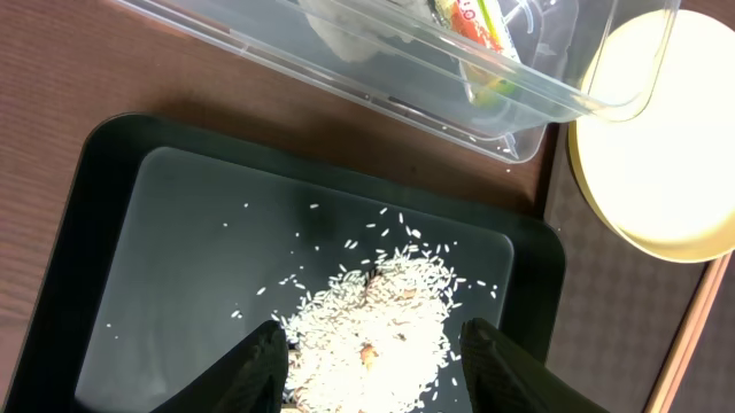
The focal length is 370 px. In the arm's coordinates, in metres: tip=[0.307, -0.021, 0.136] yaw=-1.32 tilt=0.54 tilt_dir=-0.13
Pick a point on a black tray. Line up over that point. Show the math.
Black tray: at (169, 252)
Where the gripper would land: (318, 270)
Error right in the picture: about -0.087 m
Error up in the picture: about 0.011 m
Picture right, in the arm's axes = (cos(yaw), sin(yaw)) = (cos(-1.32), sin(-1.32)) = (0.248, -0.969)
Picture up, in the arm's axes = (-sin(yaw), cos(yaw)) = (0.969, 0.248)
Move = error right * picture right + error up * picture up = -0.087 * (0.248, -0.969) + 0.011 * (0.969, 0.248) = (-0.011, 0.087) m
Goal = tip + move = (0.307, -0.021) + (-0.011, 0.087) = (0.296, 0.066) m
Length of the move = sqrt((-0.011)^2 + 0.087^2) = 0.088 m
Lined up already (within 0.02 m)? 0.088 >= 0.02, so no
